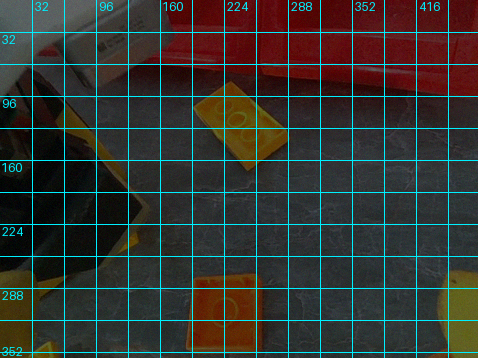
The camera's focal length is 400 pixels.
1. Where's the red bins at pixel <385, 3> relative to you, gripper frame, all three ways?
right: 10.8 cm / up: 3.6 cm / forward: 23.6 cm
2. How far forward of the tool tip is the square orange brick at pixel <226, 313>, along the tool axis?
5.8 cm
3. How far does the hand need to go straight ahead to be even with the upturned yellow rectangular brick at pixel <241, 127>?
15.4 cm
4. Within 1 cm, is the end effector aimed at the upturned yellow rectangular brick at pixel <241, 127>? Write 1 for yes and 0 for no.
0
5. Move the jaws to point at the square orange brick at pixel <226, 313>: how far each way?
left: 0.6 cm / down: 7.6 cm
